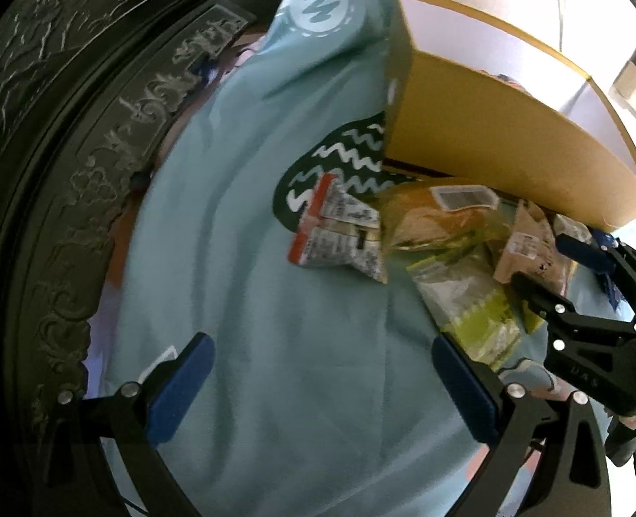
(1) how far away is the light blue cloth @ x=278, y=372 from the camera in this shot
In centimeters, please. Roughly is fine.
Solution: 17 centimeters
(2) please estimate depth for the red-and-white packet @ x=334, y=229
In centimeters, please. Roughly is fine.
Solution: 18 centimeters
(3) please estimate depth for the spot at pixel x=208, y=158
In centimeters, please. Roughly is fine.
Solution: 22 centimeters
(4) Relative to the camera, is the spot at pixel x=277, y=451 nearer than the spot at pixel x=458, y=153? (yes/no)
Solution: Yes
